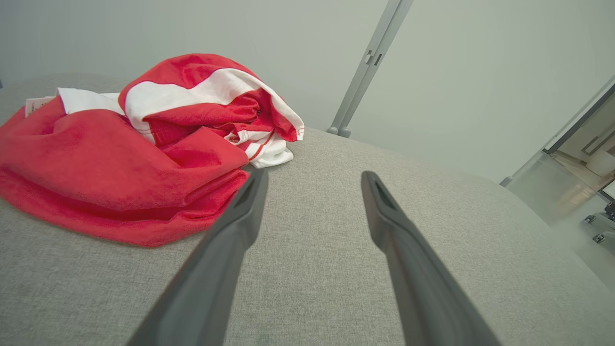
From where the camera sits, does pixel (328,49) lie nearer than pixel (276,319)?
no
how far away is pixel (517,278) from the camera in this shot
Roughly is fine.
31 centimetres
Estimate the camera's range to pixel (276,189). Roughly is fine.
27 centimetres
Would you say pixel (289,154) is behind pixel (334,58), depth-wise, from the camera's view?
no
